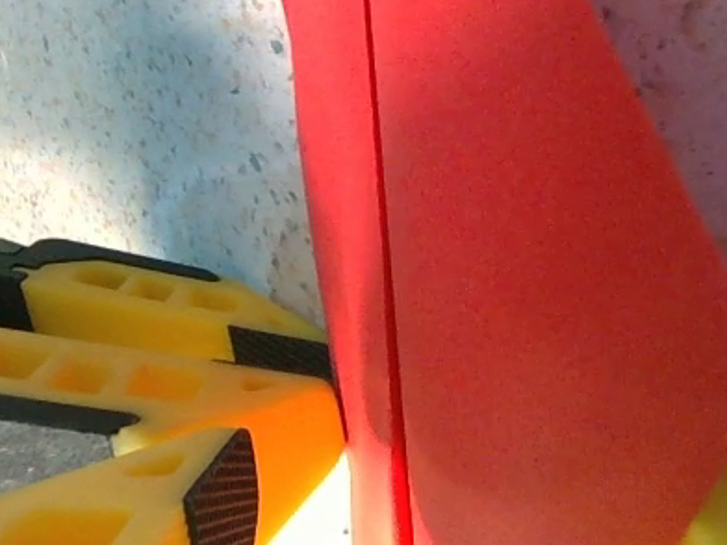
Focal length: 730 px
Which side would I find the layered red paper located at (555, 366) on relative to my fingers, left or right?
Right.
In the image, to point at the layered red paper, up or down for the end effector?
Up.
